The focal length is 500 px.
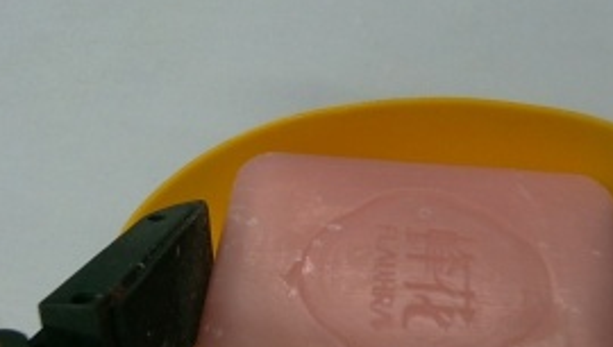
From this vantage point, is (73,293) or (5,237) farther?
(5,237)

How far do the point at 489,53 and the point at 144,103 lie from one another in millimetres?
130

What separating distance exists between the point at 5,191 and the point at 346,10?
145 millimetres

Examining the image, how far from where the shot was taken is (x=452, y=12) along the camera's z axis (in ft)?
0.589

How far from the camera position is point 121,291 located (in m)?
0.068

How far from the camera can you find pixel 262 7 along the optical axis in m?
0.206

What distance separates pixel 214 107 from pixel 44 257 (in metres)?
0.079

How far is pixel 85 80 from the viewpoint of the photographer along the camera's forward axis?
0.214m

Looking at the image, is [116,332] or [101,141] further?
[101,141]

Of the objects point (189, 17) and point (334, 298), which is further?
point (189, 17)

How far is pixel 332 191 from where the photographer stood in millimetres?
82

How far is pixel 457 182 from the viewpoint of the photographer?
7.9 cm

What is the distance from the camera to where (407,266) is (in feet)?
0.242

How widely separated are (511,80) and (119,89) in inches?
5.86

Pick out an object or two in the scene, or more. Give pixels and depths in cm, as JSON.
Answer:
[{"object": "pink soap bar", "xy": [414, 300], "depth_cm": 7.1}]

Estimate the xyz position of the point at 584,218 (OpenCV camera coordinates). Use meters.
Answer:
(0.045, 0.007, 0.074)

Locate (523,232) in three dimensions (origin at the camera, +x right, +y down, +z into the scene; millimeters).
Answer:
(34, 9, 74)

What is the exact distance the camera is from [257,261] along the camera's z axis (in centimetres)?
7.8
